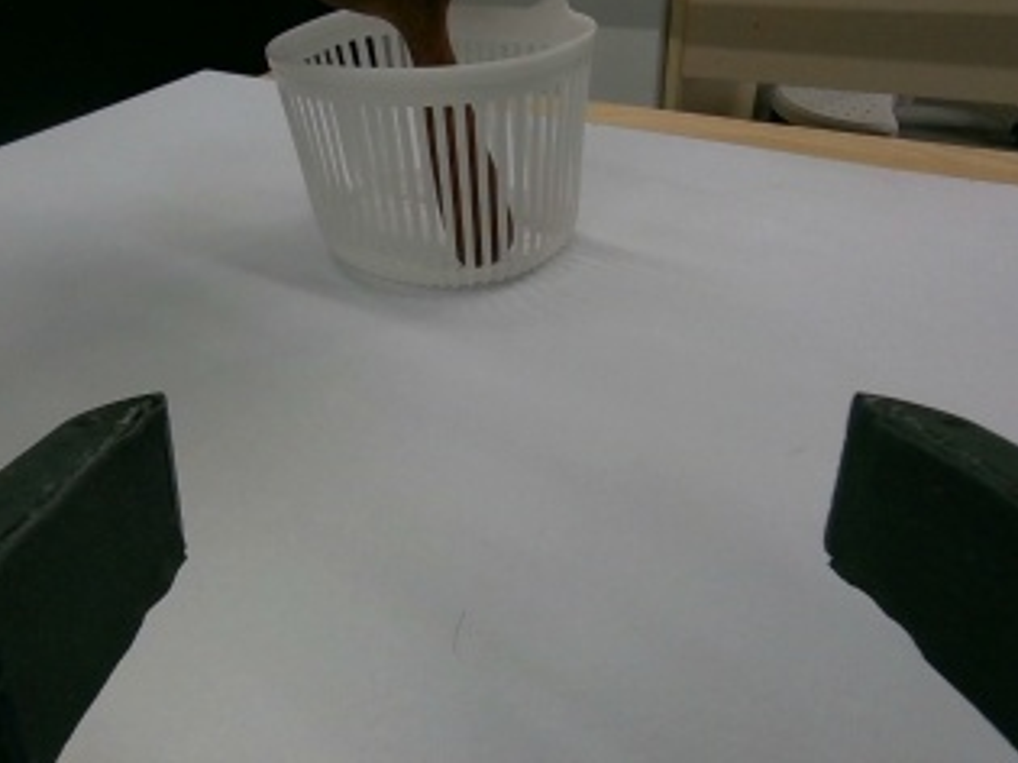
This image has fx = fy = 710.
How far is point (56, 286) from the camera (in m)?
0.353
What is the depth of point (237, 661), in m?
0.180
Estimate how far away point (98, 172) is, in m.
0.479
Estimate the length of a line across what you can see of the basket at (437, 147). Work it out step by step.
Real size ≈ 12.0 cm
Edge pixels: (302, 161), (584, 128)
Size in the image = sqrt((584 - 302)^2 + (161 - 128)^2) = 284 px
